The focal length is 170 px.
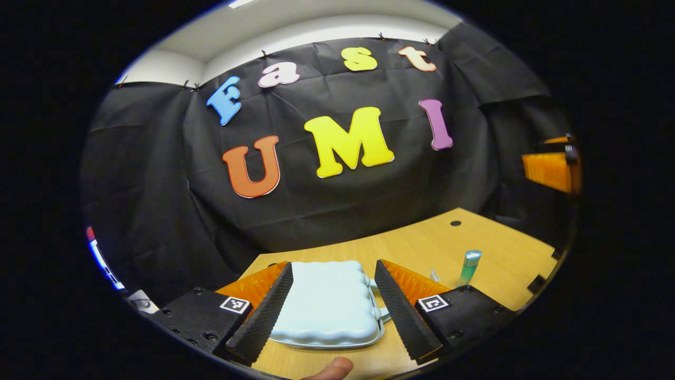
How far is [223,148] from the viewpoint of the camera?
0.71 meters

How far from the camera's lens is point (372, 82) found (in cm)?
66.2

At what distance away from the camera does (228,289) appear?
81 millimetres

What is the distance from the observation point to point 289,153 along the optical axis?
70.6 centimetres

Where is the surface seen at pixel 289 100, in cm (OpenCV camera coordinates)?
(-22.9, -51.6, 68.4)

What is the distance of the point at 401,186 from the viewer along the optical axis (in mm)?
705

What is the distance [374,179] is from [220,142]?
2.656 feet

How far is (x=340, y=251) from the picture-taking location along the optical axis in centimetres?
65.9

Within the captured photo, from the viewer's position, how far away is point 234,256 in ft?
2.50

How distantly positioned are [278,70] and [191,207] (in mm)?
994

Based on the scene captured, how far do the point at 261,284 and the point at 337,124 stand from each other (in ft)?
2.35

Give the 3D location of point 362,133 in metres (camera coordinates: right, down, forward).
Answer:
(0.114, -0.293, 0.679)

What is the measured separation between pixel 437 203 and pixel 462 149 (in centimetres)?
35.0

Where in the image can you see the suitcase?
(326, 303)

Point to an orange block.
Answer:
[548,170]

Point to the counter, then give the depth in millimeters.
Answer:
(411, 245), 562 millimeters

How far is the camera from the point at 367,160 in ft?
2.27
